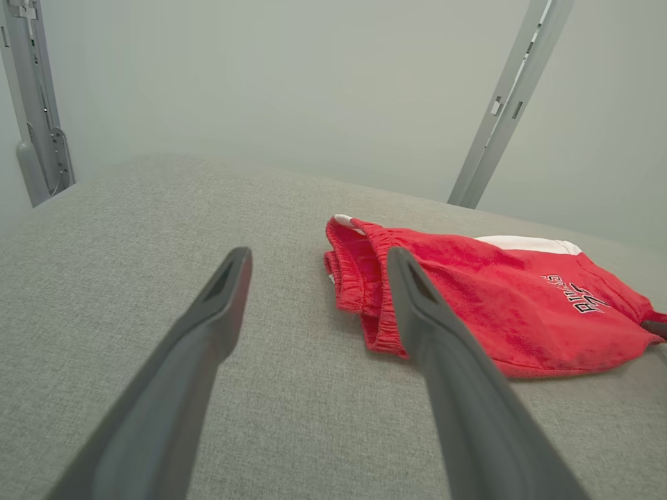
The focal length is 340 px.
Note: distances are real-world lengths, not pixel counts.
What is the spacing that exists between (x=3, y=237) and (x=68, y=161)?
0.676 metres

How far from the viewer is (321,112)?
28.90 inches

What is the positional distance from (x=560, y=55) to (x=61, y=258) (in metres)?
0.872

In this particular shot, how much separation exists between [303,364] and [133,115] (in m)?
0.787

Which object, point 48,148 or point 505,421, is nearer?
point 505,421

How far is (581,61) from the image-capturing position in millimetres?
666

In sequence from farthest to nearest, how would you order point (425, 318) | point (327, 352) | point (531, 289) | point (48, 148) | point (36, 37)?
point (48, 148), point (36, 37), point (531, 289), point (327, 352), point (425, 318)

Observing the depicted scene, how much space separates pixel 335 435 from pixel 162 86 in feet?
2.593

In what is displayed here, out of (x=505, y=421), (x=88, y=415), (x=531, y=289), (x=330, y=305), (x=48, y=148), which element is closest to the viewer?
(x=505, y=421)

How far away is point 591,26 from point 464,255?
2.138ft

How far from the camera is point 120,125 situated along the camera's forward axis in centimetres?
75.6

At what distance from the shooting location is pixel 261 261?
301 mm

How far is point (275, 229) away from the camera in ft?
1.136

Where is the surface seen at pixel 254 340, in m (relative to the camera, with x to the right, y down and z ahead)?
(-0.055, 0.064, 0.235)

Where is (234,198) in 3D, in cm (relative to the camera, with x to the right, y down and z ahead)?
(-11.5, -6.0, 38.5)

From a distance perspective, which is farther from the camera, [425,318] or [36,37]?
[36,37]

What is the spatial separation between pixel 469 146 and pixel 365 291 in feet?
2.098

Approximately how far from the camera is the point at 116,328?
0.719 feet

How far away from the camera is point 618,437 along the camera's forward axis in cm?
23.7

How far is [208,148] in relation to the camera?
78.4cm

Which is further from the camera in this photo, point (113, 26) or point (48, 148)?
point (48, 148)

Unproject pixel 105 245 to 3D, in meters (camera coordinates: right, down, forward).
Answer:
(-0.201, -0.004, 0.282)

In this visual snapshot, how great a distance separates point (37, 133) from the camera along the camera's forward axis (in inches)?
26.88
